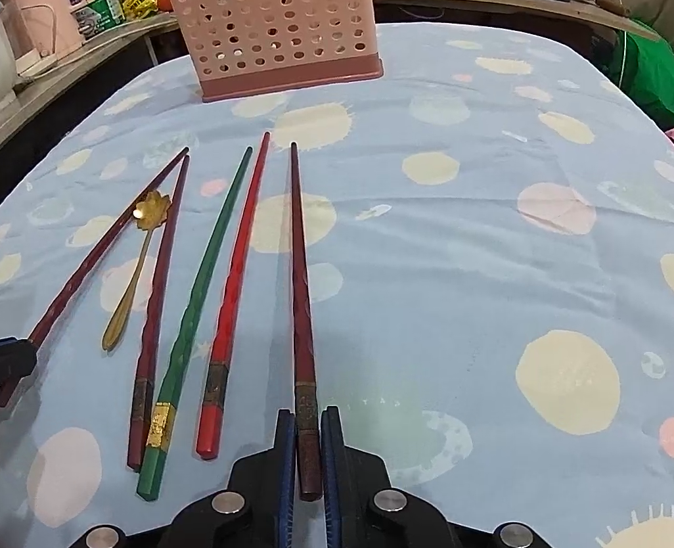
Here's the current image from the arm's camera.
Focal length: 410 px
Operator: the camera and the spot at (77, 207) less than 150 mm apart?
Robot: No
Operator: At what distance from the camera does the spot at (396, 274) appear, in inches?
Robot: That's 7 in.
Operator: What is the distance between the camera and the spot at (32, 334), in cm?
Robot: Estimated at 18 cm.
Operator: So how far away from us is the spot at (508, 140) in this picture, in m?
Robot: 0.26 m or so.
